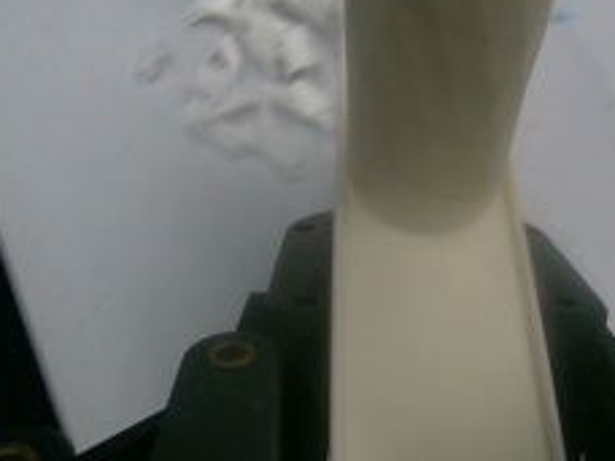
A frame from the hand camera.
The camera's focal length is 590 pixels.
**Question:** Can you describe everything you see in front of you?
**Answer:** My dark gripper is at the bottom of the view, with a long cream-coloured piece that has raised edges and a rounded, tube-like part running up through the middle. Behind it is a pale, whitish surface with a loose pile of small white scraps on it. There are also faint blue and reddish marks towards the upper right.

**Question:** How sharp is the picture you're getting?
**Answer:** It's rather blurry and dim, with soft edges on most things.

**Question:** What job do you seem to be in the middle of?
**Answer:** I may be clearing up the white scraps with the cream-coloured tool, but I can't be sure from this one view.

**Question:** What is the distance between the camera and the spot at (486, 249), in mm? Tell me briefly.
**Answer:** The camera is 86 millimetres from the spot at (486, 249).

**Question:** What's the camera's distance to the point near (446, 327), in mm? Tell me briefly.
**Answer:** It's roughly 78 millimetres from the lens.

